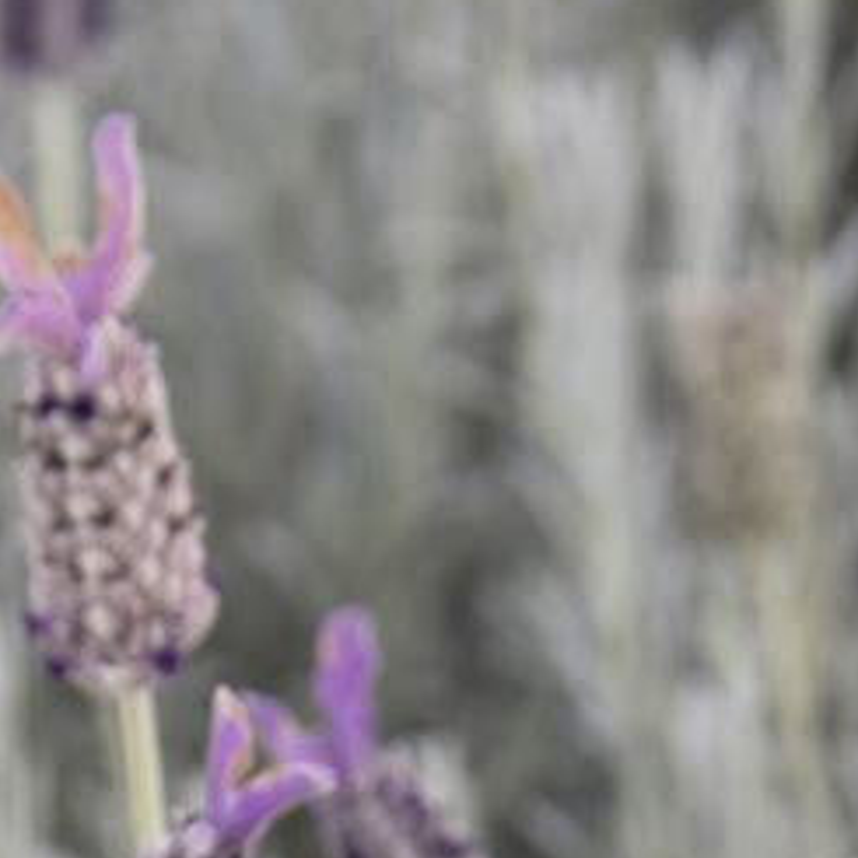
Compute the real length of the purple petal at (117,229). Roughly is fine.

close to 2 cm

real length of the lavender flower spike at (99,436)? Roughly is fine.

Roughly 5 cm.

